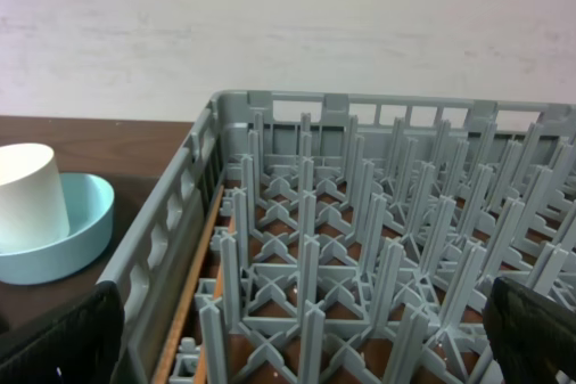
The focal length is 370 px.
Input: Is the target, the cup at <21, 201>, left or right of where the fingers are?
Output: Left
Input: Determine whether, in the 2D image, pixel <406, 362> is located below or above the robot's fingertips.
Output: Below
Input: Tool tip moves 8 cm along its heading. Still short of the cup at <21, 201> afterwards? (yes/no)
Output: Yes
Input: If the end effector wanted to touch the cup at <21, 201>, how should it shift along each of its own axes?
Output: 21.4 cm to the left; 6.2 cm down; 17.5 cm forward
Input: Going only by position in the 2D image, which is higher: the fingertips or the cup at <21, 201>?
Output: The cup at <21, 201>
